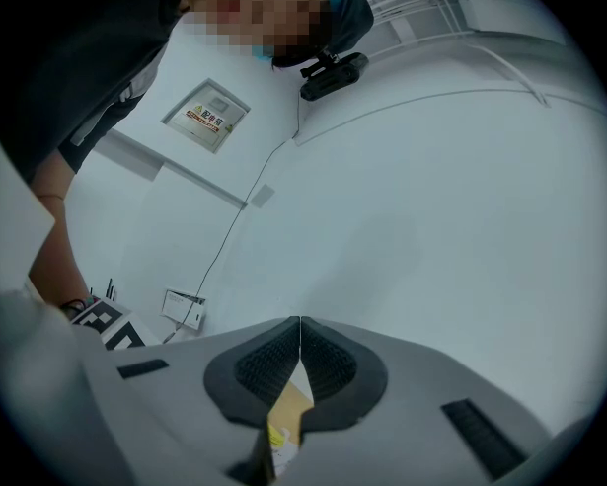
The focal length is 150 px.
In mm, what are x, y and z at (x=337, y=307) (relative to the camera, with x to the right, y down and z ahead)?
(108, 209, 455)

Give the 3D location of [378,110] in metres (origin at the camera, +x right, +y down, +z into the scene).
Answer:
(0.447, -0.786, 0.652)

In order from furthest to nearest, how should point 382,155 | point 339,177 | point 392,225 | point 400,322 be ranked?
point 339,177 > point 382,155 > point 392,225 > point 400,322

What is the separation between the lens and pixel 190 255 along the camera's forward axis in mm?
870

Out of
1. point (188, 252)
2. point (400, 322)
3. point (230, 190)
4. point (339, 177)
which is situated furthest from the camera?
point (230, 190)

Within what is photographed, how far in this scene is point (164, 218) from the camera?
29.21 inches

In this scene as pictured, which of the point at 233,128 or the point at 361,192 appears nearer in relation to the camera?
the point at 361,192

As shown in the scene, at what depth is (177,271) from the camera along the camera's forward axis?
812 millimetres

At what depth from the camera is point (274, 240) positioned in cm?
82.9

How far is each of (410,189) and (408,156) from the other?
16.4cm

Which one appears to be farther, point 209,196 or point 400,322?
point 209,196

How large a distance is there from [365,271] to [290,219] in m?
0.50

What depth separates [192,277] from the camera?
88.1 centimetres

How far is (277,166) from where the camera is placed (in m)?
1.14

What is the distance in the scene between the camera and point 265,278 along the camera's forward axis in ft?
2.48

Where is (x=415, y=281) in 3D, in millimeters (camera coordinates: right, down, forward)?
(294, 101, 335)

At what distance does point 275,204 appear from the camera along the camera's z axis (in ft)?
3.22

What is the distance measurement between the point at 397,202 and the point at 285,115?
4.653 ft

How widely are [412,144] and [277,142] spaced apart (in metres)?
1.08

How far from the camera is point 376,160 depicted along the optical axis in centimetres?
55.6

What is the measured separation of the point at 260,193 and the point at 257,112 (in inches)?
30.18

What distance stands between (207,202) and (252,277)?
607 mm

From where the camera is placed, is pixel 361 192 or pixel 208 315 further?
pixel 208 315
